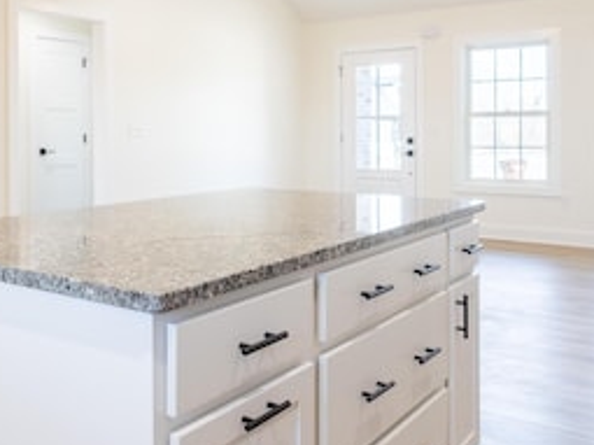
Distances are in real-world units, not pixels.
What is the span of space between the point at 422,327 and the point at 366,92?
251 inches

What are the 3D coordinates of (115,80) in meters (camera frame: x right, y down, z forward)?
(-1.56, -1.22, 5.79)

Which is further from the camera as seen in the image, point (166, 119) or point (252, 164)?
point (252, 164)

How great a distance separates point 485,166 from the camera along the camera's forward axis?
7.55 metres

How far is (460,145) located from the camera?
757 centimetres

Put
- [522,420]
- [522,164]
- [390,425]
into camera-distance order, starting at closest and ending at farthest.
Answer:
[390,425] → [522,420] → [522,164]

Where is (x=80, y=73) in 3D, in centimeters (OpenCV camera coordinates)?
(-191, -132, 592)

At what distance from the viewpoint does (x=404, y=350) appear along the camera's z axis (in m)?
1.94

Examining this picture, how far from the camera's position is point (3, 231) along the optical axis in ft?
5.53

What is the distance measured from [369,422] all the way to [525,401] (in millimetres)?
1646

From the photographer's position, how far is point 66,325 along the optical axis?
4.19 ft

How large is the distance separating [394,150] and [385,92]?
67cm

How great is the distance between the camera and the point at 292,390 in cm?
148

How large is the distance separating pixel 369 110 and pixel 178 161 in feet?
8.63

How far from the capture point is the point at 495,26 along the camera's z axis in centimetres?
726

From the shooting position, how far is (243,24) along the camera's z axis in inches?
287

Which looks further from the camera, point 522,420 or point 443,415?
point 522,420

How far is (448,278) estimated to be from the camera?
224cm

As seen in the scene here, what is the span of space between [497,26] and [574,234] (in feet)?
7.15

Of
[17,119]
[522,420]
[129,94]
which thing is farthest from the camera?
[129,94]

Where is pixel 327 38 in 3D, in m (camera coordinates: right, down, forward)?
(0.34, -2.21, 8.26)

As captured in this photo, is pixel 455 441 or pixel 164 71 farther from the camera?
pixel 164 71

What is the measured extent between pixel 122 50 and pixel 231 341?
5.04m
